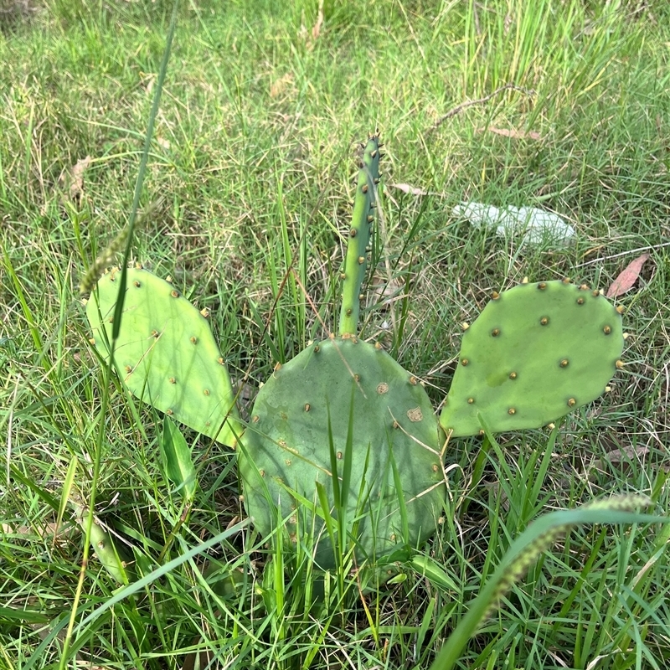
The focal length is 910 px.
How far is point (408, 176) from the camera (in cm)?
115.7
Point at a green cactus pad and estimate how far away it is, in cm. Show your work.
Location: (374, 443)
Edges: (284, 366), (413, 543)
Span in the image = sqrt((413 - 284)^2 + (543 - 366)^2) = 219 px
Real span ≈ 18.3 cm
Distance = focal length * real span / span in the image = 910 * 18.3 / 219 = 76.0 cm
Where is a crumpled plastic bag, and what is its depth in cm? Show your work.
Location: (518, 223)
Edges: (453, 209), (575, 234)
Span in the image = sqrt((575 - 453)^2 + (234 - 209)^2) = 125 px
Real span ≈ 14.7 cm
Distance = focal length * real span / span in the image = 910 * 14.7 / 125 = 107.0 cm
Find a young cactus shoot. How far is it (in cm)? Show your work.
Location: (359, 235)
Edges: (346, 332), (376, 133)
Span in the image = sqrt((376 - 346)^2 + (332 - 133)^2) = 201 px
Real span ≈ 16.7 cm
Distance = focal length * real span / span in the image = 910 * 16.7 / 201 = 75.6 cm
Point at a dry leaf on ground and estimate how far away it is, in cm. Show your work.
Location: (512, 133)
Edges: (477, 128), (541, 136)
Span in the image = sqrt((541 - 477)^2 + (136 - 128)^2) = 64 px
Real span ≈ 8.4 cm
Distance = focal length * real span / span in the image = 910 * 8.4 / 64 = 119.4 cm
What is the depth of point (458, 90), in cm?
129.5
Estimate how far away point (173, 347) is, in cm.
78.3
